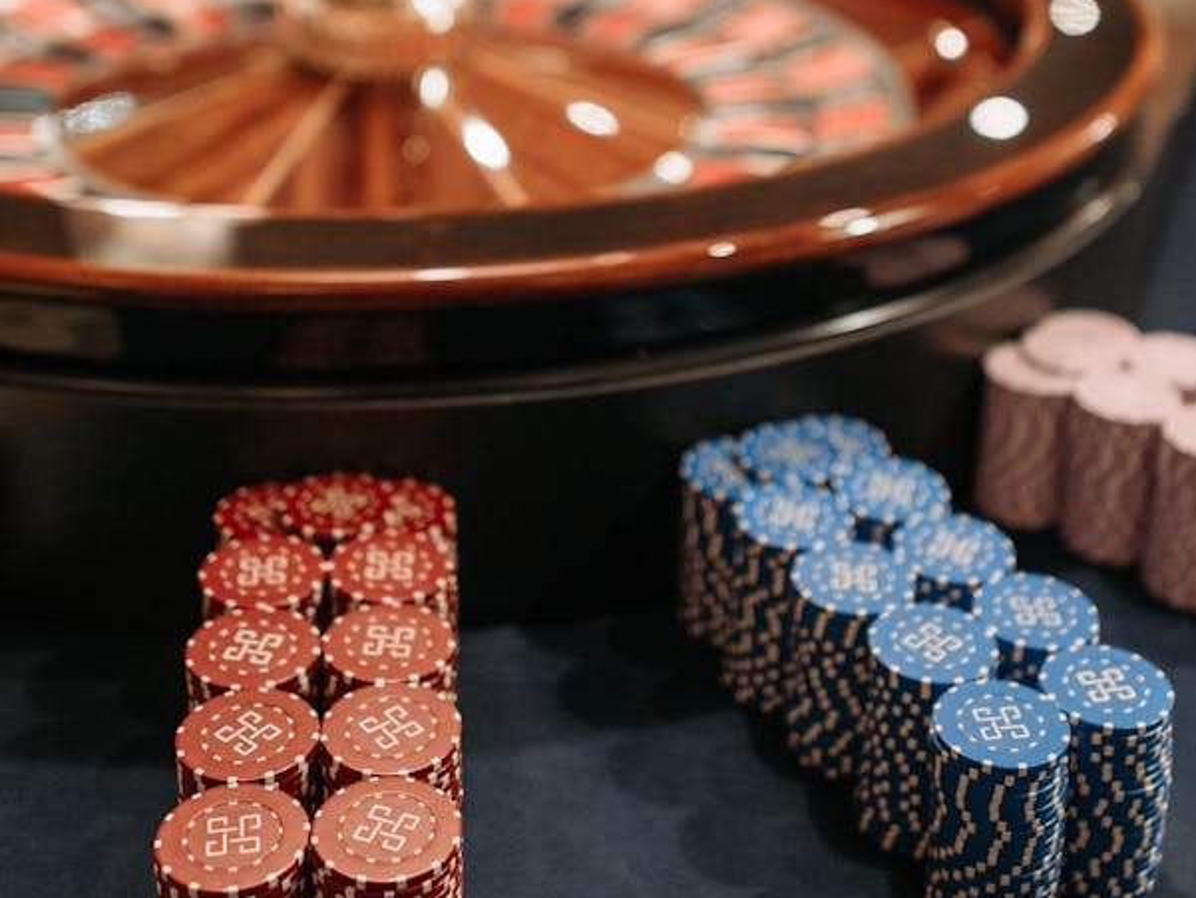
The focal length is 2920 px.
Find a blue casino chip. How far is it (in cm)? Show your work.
Location: (1001, 725)
Opposite edges: (934, 713), (1067, 737)
Apparent size = sqrt((1067 - 934)**2 + (737 - 713)**2) = 135 px
Real size ~ 4.1 cm
Distance = focal length * real size / apparent size = 2920 * 4.1 / 135 = 88.7 cm
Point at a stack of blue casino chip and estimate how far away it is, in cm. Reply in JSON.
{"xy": [997, 813], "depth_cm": 85.4}
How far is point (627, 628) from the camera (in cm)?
100.9
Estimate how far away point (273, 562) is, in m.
0.94
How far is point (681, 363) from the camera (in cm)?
99.3
